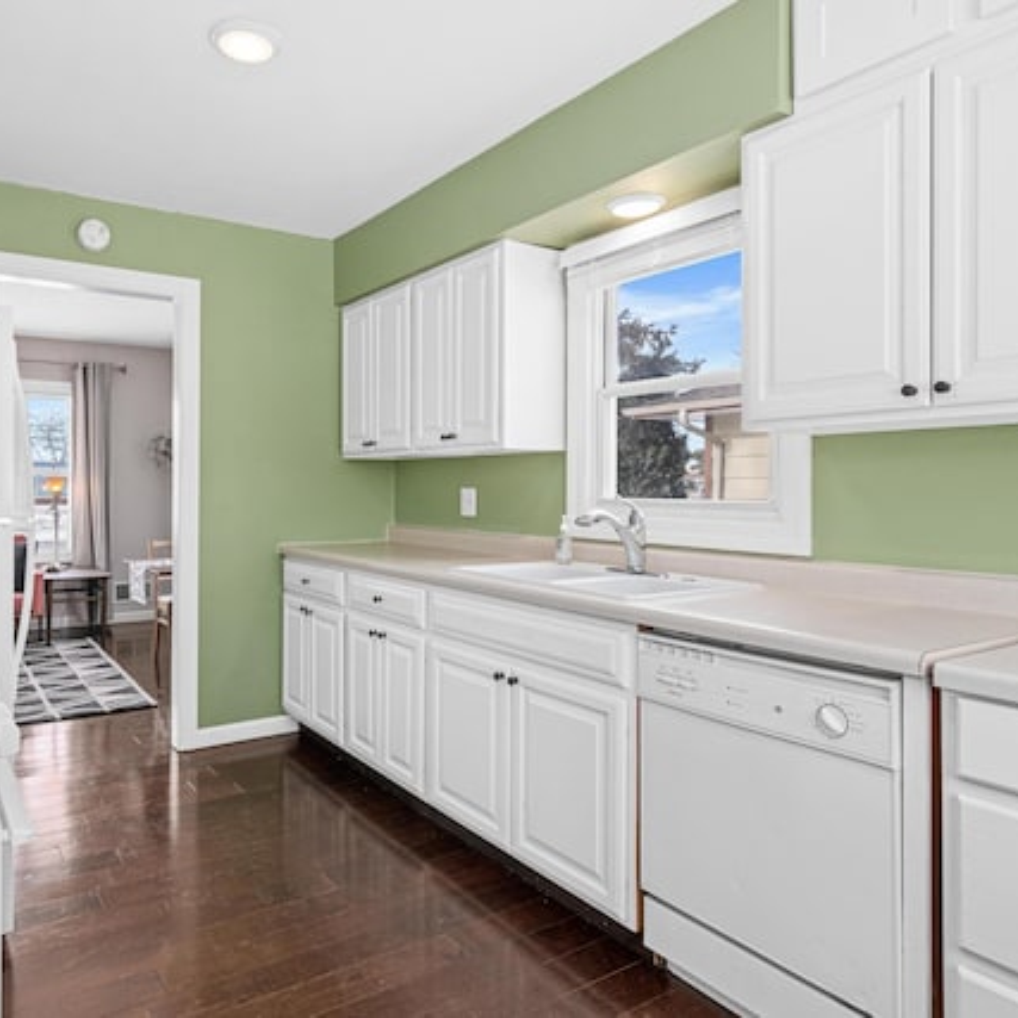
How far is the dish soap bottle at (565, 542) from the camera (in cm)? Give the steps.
Opposite edges: (566, 515), (563, 564)
Actual size ≈ 18.1 cm
Size in pixels = √((566 - 563)² + (564 - 515)²) = 49 px
Focal length ≈ 810 px
Depth = focal length · actual size / size in pixels = 810 · 18.1 / 49 = 299.2 cm
